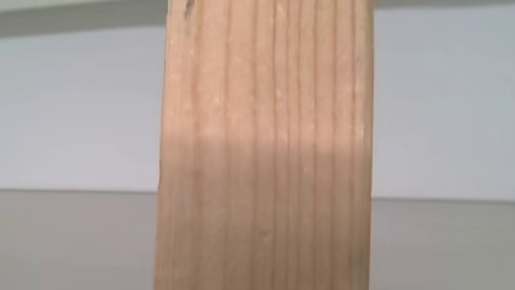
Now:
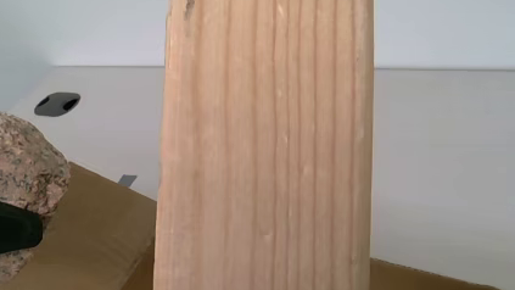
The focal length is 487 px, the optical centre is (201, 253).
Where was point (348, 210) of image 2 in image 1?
moved
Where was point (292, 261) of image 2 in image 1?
moved
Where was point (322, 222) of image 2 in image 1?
moved
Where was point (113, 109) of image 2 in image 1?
out of view
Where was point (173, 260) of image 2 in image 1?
moved
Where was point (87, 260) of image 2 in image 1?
out of view
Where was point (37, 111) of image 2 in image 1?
out of view
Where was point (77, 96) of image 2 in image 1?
out of view
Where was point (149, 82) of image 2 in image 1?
out of view
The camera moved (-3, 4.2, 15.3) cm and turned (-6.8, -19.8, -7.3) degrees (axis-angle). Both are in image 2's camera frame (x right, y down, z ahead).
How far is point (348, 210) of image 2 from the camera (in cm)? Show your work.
In image 1: it moved, so can't triangulate
Depth ≈ 7.7 cm
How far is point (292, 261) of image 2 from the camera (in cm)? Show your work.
In image 1: it moved, so can't triangulate
Depth ≈ 7.7 cm
